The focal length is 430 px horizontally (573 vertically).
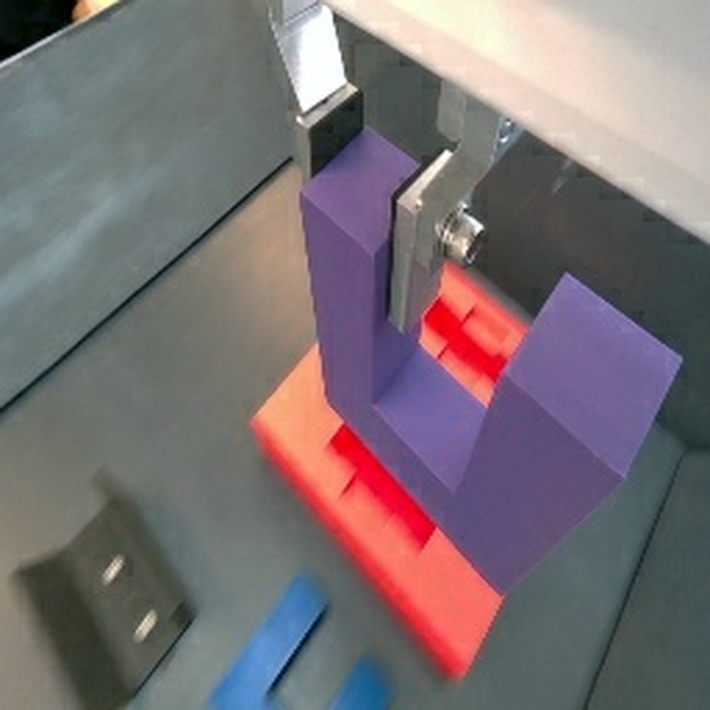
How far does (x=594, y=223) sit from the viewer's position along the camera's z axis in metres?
0.413

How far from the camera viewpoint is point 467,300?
1.452ft

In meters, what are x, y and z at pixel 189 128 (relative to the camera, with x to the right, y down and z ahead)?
(-0.194, -0.209, 0.532)

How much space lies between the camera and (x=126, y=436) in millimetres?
436

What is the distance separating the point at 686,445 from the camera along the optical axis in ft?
1.425

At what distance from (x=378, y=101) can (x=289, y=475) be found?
0.367 meters

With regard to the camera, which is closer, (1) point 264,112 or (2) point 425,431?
(2) point 425,431

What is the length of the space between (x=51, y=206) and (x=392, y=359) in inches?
18.02

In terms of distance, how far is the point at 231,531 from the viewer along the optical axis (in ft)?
1.314

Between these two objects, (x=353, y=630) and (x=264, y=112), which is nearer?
(x=353, y=630)

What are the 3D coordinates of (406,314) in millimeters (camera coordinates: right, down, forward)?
(19, -9, 136)

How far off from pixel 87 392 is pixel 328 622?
309 millimetres

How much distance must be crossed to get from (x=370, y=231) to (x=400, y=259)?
1.1 centimetres

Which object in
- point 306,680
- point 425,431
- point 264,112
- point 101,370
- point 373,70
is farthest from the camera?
point 264,112

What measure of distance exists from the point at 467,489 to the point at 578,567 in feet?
1.022

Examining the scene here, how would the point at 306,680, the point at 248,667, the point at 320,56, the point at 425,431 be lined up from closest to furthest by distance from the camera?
the point at 320,56, the point at 425,431, the point at 248,667, the point at 306,680

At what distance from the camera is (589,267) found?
0.431 m

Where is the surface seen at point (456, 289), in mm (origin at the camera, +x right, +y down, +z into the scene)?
(113, -51, 449)

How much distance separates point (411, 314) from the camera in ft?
0.453

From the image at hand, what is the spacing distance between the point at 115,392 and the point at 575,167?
0.493 meters

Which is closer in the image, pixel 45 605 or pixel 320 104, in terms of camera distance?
pixel 320 104

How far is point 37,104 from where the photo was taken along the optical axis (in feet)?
1.481

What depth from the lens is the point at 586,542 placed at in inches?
15.72
